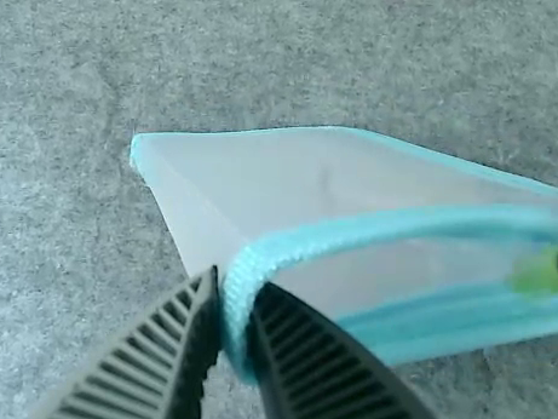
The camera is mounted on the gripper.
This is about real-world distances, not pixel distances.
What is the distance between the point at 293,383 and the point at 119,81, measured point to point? approximately 268 millimeters
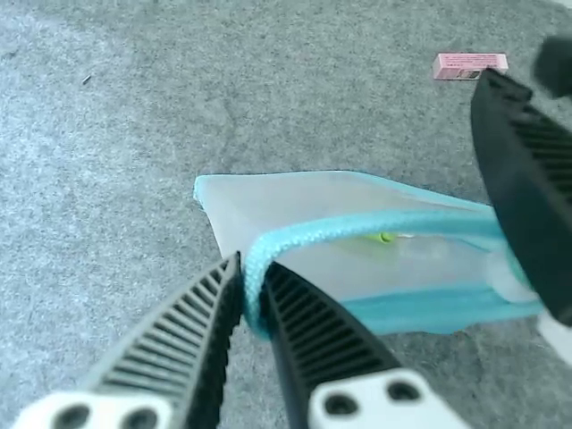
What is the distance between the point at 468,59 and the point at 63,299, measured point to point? approximately 366 millimeters
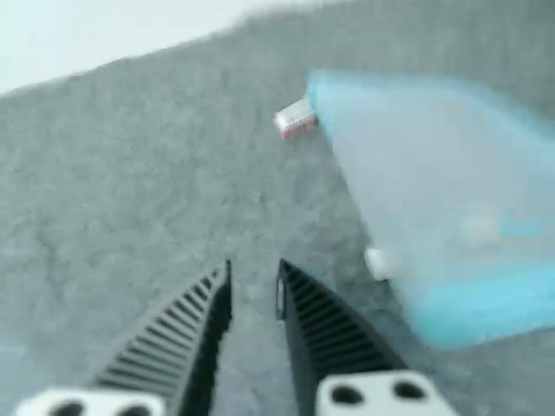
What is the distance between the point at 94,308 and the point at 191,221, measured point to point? approximately 84 millimeters
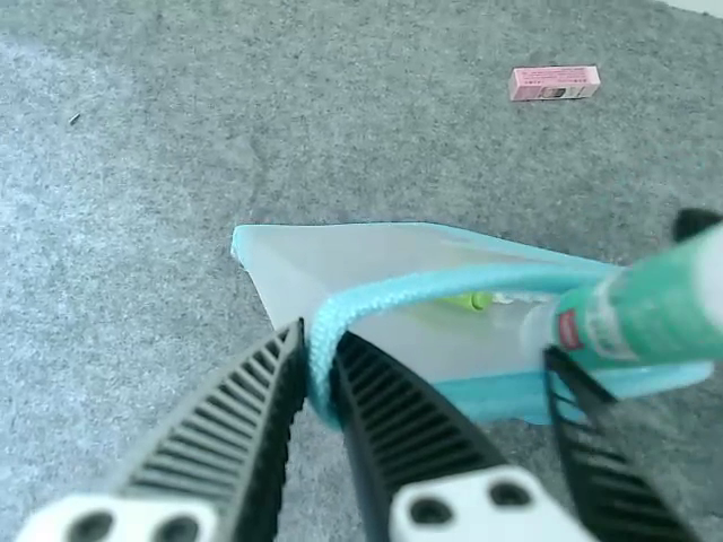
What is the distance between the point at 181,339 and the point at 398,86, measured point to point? approximately 217 millimeters
